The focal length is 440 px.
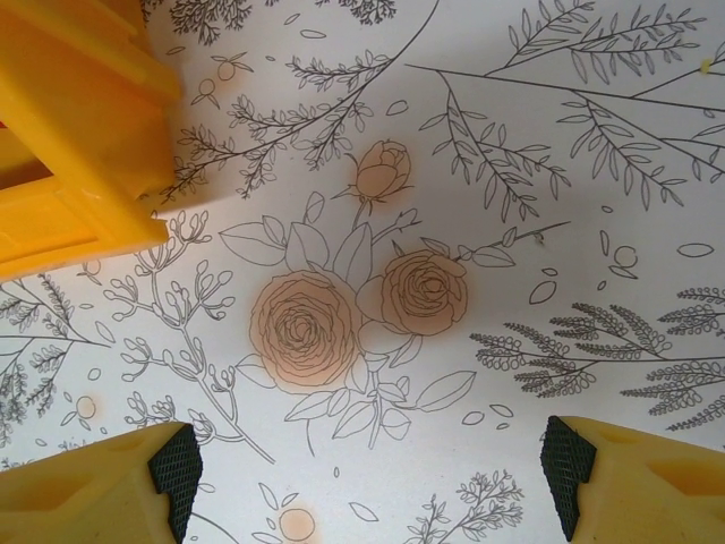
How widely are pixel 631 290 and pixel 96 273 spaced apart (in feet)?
0.598

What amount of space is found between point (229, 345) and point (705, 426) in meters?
0.143

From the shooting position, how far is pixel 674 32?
0.383 ft

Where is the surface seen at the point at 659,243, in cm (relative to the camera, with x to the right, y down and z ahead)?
(7.9, -0.8, 11.8)

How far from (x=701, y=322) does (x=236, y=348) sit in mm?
139

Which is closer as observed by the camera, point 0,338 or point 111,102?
point 111,102

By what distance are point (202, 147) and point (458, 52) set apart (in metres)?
0.091

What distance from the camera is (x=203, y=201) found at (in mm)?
155

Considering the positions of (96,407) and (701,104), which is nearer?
(701,104)

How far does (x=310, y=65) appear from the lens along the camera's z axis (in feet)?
0.473

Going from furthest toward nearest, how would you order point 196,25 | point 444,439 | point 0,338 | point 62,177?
point 0,338 > point 196,25 > point 444,439 > point 62,177

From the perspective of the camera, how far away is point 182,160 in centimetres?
15.7

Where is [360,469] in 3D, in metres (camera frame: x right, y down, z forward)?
(-0.002, 0.063, 0.140)

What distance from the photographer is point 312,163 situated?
5.68 inches

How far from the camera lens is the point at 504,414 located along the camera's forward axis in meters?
0.129

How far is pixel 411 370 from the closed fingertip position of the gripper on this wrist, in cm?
4.5

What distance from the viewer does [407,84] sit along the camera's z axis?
5.35 inches

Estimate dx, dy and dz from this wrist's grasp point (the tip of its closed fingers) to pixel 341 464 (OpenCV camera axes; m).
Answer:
(-0.009, 0.026, 0.049)

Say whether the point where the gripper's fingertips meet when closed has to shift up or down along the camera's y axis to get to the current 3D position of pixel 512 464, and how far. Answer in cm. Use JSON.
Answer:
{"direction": "down", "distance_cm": 2.1}

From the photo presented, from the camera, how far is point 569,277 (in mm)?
124

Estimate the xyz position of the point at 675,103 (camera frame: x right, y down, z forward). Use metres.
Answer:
(0.083, -0.045, 0.117)

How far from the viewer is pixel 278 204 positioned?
148 millimetres

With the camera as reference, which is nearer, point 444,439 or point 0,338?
point 444,439

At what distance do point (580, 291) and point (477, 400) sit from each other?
0.043 meters

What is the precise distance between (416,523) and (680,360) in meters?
0.089

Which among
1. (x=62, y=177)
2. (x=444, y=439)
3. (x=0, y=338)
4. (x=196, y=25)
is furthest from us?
(x=0, y=338)

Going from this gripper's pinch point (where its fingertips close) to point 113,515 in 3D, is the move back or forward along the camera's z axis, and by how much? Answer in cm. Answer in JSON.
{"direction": "back", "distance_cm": 2.9}
